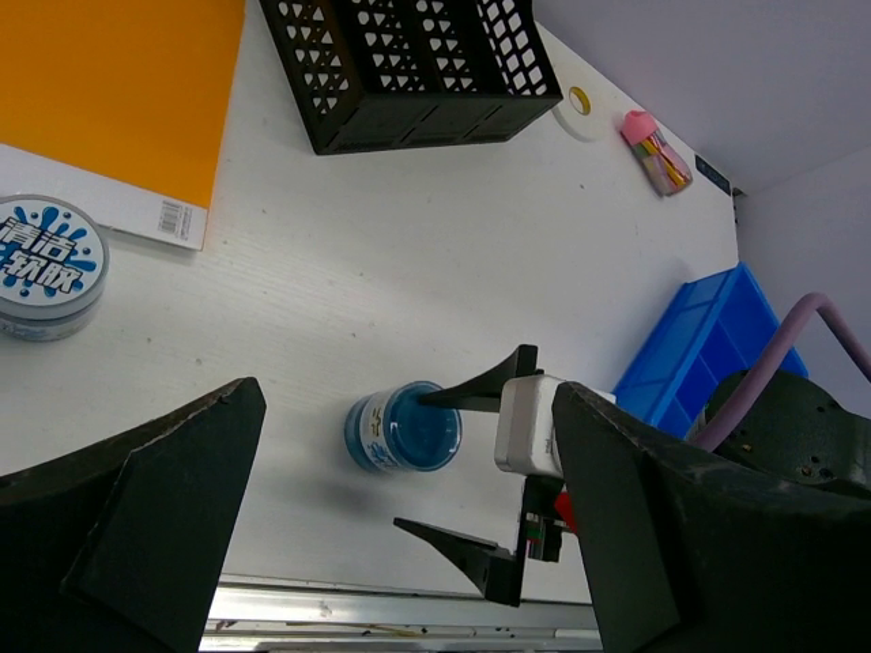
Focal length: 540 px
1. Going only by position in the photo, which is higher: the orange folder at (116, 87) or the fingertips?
The orange folder at (116, 87)
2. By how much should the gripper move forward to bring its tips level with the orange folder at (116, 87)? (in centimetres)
29.1 centimetres
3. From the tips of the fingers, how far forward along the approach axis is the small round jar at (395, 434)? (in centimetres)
9.4 centimetres
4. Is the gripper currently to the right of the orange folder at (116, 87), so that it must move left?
Yes
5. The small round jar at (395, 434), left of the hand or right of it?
Left
